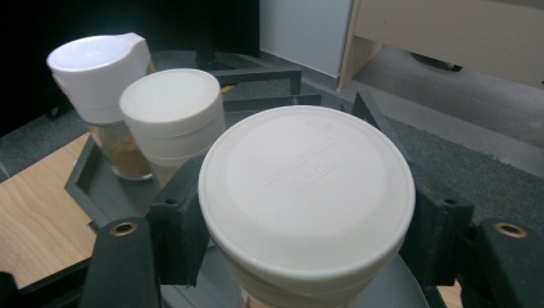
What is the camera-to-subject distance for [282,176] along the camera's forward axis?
0.08 m

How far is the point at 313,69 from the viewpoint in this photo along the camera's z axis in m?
1.78

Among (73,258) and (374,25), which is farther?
(374,25)

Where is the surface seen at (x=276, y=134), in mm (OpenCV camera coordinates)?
(2, -6, 87)

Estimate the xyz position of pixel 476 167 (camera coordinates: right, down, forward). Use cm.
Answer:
(97.6, 6.4, 131.9)

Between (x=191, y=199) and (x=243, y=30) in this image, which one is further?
(x=243, y=30)

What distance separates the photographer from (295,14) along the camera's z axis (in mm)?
1603

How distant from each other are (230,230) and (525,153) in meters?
1.82

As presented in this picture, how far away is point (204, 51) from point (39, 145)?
1.00 meters

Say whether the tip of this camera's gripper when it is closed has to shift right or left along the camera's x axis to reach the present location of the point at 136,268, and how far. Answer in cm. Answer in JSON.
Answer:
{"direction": "left", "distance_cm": 3.5}

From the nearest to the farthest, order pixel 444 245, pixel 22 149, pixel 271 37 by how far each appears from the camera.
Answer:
pixel 444 245
pixel 22 149
pixel 271 37

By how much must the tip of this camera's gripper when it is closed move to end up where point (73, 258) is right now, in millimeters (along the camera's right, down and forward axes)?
(-280, 137, 267)

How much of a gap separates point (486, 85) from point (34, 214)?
225.9 cm

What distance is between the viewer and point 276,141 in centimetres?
8.5

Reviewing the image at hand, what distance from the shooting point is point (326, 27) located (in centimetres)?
154.4

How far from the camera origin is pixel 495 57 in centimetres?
114.5

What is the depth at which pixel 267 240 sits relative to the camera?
2.54 inches

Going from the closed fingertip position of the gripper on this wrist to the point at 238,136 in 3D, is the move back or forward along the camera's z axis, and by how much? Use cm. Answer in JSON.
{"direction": "back", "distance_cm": 2.6}

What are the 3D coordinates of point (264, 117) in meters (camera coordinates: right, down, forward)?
(-0.002, -0.012, 0.093)

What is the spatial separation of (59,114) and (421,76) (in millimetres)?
2229

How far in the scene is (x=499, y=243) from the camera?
0.06m

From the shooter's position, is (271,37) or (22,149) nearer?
(22,149)

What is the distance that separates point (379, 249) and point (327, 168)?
25mm

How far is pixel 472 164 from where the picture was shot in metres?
1.33

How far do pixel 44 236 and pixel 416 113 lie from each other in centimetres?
170.8

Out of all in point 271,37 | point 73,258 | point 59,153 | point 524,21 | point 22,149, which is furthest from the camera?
point 271,37

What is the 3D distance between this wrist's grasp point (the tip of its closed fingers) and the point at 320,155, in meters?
0.03
